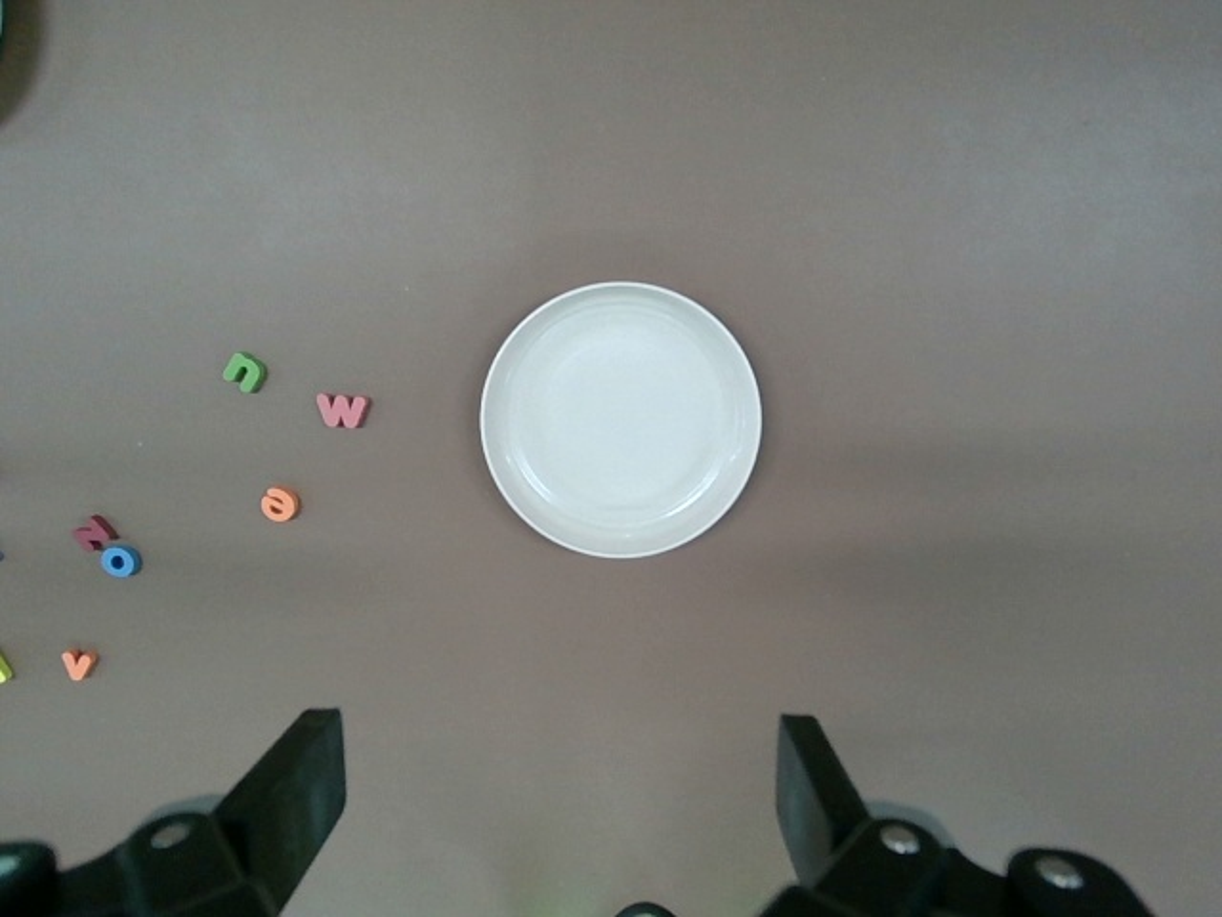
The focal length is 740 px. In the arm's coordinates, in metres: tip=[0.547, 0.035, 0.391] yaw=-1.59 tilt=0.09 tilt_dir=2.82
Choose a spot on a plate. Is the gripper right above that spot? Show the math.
Plate: at (621, 396)
Going straight down, the gripper lands at: (610, 435)
Error right in the image ≈ 0.008 m
Error up in the image ≈ 0.028 m
Image right, in the arm's axes = (cos(yaw), sin(yaw)) = (cos(-1.59), sin(-1.59)) = (-0.019, -1.000)
Image up, in the arm's axes = (-sin(yaw), cos(yaw)) = (1.000, -0.019)
Move = error right × image right + error up × image up = 0.008 × (-0.019, -1.000) + 0.028 × (1.000, -0.019) = (0.028, -0.009) m
Goal = tip + move = (0.547, 0.035) + (0.028, -0.009) = (0.575, 0.026) m
Length of the move = √(0.028² + (-0.009)²) = 0.029 m
Lined up (within 0.02 m)? 0.029 ≥ 0.02, so no
